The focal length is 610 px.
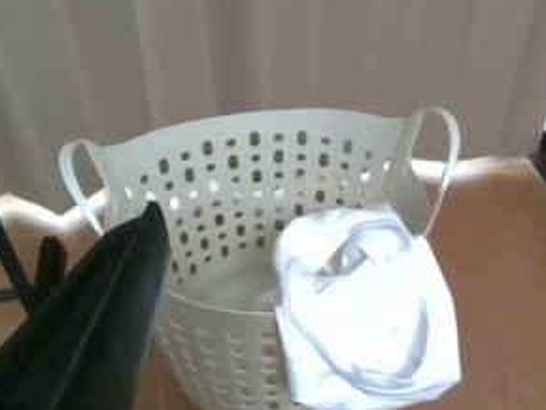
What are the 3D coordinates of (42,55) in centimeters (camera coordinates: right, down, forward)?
(-35.3, -22.9, 102.6)

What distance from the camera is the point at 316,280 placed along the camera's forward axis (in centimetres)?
62.8

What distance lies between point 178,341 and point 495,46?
783mm

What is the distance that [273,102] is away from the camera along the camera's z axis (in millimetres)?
1119

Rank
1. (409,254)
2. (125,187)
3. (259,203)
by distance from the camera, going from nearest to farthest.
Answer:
(409,254)
(125,187)
(259,203)

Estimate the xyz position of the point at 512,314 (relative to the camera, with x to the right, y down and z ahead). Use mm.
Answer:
(408, 185, 989)

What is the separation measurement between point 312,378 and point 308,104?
0.65 metres

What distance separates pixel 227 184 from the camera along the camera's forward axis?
0.95 meters

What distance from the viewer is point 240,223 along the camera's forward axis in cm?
100.0

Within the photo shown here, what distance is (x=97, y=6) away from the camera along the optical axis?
3.226ft

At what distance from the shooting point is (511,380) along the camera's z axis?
0.89 metres

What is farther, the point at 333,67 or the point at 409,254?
the point at 333,67

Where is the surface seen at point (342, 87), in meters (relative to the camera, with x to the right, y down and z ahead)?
(0.130, -0.210, 1.125)

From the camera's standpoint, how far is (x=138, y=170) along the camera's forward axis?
2.760ft

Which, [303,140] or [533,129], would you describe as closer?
[303,140]

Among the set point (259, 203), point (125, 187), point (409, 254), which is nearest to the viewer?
point (409, 254)

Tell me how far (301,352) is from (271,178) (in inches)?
16.05

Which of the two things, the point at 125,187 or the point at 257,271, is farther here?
the point at 257,271

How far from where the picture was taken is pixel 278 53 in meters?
1.06

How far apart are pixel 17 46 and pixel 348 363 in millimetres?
719

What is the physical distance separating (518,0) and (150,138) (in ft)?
2.19

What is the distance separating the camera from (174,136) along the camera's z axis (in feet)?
2.84

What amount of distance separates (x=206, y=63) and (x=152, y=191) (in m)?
0.31
